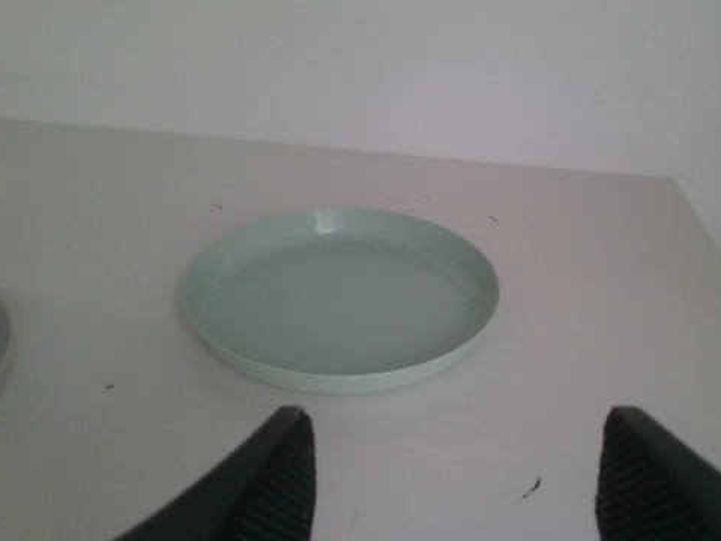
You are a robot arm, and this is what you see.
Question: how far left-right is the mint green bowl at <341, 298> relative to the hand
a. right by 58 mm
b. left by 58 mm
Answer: b

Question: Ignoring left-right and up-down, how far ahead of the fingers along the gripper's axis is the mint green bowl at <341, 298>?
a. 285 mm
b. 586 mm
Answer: a

